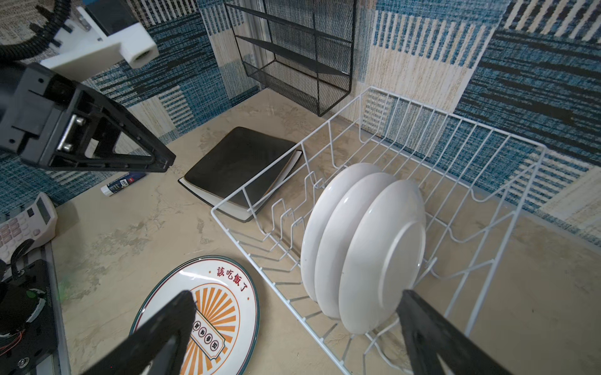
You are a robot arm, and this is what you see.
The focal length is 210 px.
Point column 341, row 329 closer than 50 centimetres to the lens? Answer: Yes.
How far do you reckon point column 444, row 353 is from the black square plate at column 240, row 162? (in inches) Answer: About 18.6 inches.
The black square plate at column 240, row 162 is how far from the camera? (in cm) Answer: About 49.2 centimetres.
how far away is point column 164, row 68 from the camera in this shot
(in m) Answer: About 0.603 metres.
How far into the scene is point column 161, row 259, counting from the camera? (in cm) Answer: About 41.2 centimetres.
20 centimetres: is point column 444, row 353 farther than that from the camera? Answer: No.
